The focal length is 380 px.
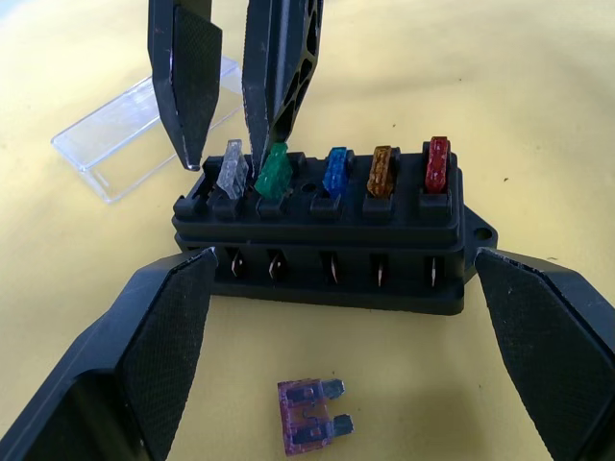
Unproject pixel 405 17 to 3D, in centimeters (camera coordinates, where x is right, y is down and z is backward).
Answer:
(6.1, -13.5, -24.1)

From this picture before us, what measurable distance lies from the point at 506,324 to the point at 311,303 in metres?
0.059

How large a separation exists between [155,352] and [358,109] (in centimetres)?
15.4

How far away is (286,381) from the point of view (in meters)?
0.112

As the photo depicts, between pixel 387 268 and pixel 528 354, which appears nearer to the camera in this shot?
pixel 528 354

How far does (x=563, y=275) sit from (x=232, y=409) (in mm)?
91

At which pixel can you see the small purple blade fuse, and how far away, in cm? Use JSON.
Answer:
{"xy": [312, 418], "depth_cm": 9.9}

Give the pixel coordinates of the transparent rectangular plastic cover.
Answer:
[145, 130]

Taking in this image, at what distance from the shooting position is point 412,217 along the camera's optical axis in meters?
0.105

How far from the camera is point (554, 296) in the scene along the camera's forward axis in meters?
0.068

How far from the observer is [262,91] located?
0.108 m

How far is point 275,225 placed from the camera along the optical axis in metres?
0.113

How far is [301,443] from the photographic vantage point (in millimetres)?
96

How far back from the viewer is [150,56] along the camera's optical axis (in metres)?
0.121

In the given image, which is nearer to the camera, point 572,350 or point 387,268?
point 572,350

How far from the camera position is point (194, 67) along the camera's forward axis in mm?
124

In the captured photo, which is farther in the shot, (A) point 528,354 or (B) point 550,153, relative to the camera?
(B) point 550,153

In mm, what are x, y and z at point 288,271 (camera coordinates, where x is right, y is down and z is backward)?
(-7, 14, -126)

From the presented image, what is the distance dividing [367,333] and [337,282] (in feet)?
0.060
